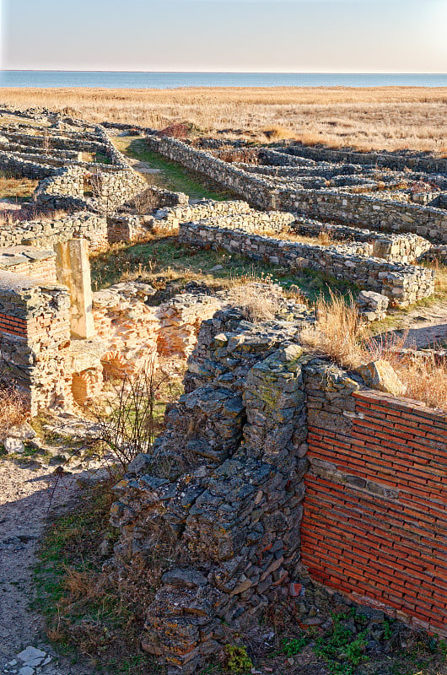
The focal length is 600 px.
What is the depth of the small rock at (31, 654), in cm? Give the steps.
Edge pixels: (16, 656), (46, 655)
True size ≈ 26.0 cm
Size in pixels = √((46 − 16)² + (656 − 655)²) = 30 px
Distance = focal length × true size ÷ size in pixels = 600 × 26.0 ÷ 30 = 520.0 cm
